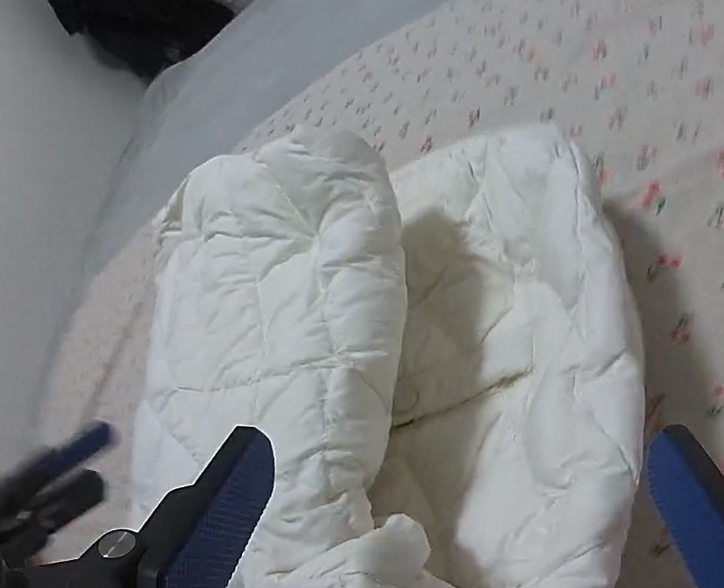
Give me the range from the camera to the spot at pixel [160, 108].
~151.3 cm
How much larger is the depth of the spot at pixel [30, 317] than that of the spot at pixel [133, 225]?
~54.6 cm
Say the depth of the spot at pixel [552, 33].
~38.6 cm
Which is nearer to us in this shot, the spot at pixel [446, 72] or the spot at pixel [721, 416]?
the spot at pixel [721, 416]
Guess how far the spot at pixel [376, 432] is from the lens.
~19.3 cm
